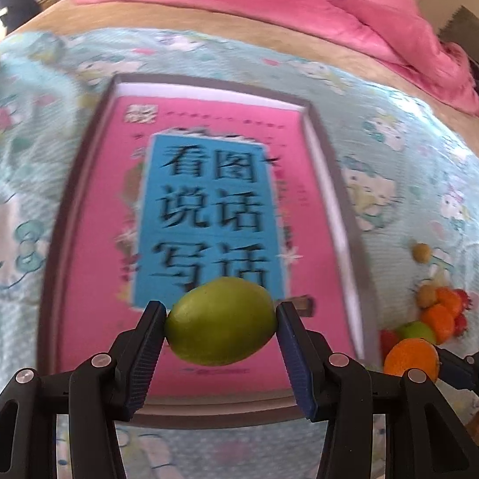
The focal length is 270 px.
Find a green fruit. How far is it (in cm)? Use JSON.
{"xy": [224, 319], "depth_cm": 10.4}
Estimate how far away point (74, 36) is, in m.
0.316
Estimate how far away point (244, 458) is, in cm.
14.3
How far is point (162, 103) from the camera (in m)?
0.260
